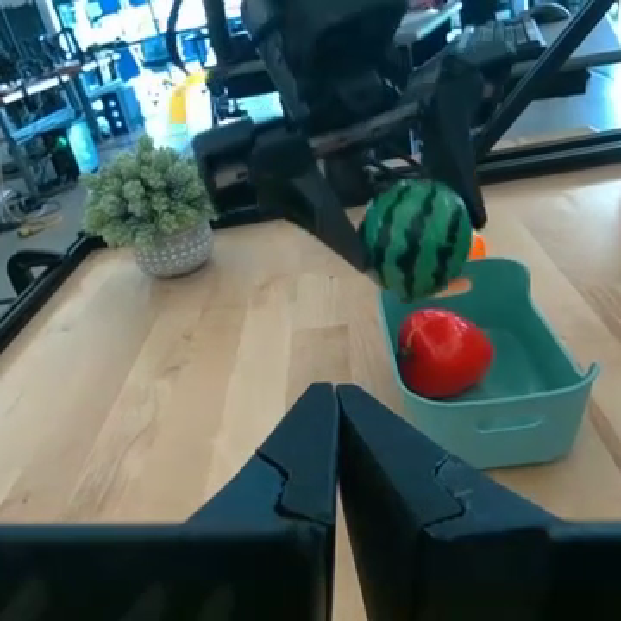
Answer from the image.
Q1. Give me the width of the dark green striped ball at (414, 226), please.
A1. 0.051 meters

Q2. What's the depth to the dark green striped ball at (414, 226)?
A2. 0.264 meters

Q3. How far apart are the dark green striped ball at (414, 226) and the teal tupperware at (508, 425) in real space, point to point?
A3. 0.114 meters

